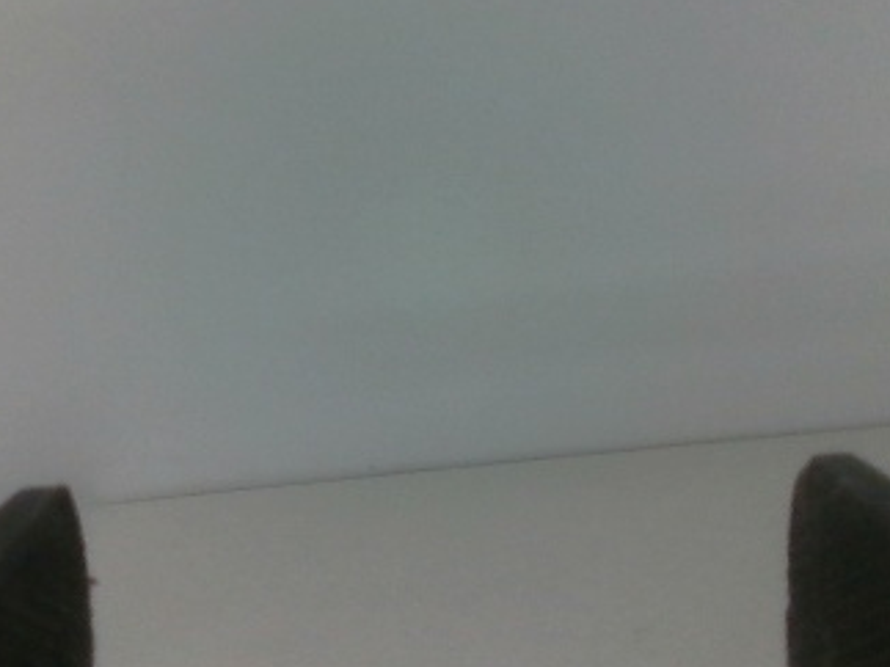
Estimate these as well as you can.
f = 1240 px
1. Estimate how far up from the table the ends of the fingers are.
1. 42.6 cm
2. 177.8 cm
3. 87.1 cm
1.
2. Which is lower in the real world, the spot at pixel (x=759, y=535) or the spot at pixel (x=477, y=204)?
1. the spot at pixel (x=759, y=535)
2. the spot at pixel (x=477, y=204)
1.
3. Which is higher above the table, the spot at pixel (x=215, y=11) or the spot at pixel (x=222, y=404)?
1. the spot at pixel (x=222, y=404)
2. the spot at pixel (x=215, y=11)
2.
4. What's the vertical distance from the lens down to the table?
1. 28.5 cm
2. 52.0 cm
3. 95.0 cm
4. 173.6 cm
2.
